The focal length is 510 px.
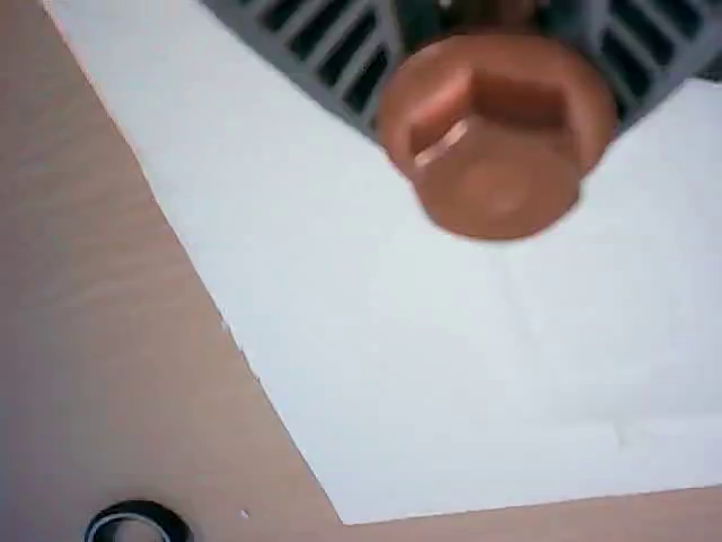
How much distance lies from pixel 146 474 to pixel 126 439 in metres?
0.02

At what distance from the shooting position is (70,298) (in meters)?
0.22

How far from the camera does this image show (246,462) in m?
0.23

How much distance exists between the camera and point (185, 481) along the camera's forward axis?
0.773 feet

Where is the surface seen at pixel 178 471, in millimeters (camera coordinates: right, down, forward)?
(-78, 94, 235)

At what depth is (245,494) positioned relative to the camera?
0.24 m

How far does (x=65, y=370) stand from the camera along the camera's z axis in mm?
226

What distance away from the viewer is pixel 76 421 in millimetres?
229

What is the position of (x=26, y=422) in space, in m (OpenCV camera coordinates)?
(-0.141, 0.069, 0.225)

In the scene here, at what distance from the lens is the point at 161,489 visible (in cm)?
23.5

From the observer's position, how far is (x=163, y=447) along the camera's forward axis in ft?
0.77
